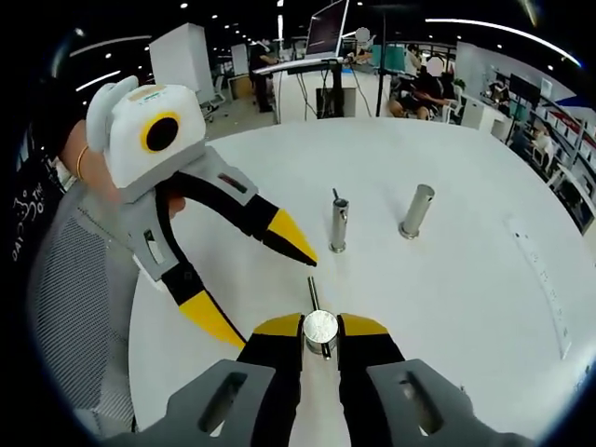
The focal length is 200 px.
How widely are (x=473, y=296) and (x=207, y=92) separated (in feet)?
14.59

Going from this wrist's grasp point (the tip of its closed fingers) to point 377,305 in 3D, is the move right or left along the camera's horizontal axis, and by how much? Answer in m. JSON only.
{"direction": "right", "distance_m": 0.057}

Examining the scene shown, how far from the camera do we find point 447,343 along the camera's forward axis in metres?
0.13

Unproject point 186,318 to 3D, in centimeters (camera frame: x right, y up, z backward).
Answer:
(-12.6, -9.3, -15.7)

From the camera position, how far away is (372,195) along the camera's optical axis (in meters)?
0.26

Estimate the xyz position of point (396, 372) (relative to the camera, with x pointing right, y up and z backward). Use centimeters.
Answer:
(2.8, -4.7, -4.6)

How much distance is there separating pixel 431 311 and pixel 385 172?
0.23 m

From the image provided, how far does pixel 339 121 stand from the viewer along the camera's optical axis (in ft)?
1.52

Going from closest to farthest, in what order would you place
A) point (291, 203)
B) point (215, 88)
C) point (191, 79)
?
point (291, 203) → point (191, 79) → point (215, 88)

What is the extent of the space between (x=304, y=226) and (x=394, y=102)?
214.6 cm

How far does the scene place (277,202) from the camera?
26.1 cm

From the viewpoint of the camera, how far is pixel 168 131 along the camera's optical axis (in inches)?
3.20

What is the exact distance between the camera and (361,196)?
262 millimetres

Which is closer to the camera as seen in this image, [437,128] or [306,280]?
[306,280]

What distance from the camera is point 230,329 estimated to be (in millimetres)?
99

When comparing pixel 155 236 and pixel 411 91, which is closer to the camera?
pixel 155 236

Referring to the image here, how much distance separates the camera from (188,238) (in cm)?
22.6

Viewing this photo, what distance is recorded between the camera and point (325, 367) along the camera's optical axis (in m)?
0.13

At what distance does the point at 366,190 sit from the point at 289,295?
0.18 m

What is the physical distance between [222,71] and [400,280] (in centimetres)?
500.7

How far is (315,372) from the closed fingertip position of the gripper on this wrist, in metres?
0.06

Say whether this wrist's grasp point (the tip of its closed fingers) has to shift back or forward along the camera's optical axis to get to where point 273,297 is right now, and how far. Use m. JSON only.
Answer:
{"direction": "forward", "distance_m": 0.049}

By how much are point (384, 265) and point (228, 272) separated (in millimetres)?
162

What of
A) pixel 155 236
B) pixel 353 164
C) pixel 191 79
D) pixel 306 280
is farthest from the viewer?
pixel 191 79

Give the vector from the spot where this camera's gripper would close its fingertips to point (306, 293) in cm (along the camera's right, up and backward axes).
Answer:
(-0.7, 0.0, -5.0)

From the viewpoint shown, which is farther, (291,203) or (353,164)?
(353,164)

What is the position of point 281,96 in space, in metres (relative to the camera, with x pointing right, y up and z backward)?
(-0.278, 1.274, -1.606)
